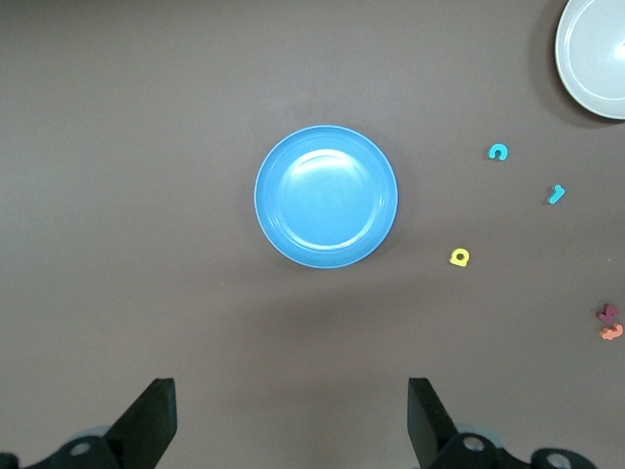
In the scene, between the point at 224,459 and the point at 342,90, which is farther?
the point at 224,459

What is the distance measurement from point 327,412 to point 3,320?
531 mm

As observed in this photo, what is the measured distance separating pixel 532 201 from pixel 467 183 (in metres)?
0.10

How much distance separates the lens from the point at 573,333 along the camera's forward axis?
579 millimetres

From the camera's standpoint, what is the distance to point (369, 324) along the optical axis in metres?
0.59

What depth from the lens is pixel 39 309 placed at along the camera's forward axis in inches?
24.16

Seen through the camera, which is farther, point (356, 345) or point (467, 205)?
point (356, 345)

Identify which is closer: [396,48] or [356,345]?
[396,48]

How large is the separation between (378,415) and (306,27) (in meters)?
0.58

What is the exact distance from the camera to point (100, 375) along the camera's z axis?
627 millimetres

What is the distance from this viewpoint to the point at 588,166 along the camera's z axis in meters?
0.54

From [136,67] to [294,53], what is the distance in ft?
0.73

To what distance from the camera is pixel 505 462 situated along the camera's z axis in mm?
100

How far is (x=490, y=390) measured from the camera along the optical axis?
599mm

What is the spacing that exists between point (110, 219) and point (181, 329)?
196 millimetres

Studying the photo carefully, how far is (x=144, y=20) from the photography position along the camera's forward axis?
0.54 m

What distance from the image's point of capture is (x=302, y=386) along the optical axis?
612 millimetres

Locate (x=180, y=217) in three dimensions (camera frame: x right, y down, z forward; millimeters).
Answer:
(-194, -24, 580)

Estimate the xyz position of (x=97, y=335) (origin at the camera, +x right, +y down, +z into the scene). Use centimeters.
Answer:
(-33.7, 15.9, 61.6)

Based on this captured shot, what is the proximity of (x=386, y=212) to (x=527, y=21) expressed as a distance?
1.027 ft

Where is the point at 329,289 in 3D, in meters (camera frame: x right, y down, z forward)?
(0.025, 0.083, 0.586)
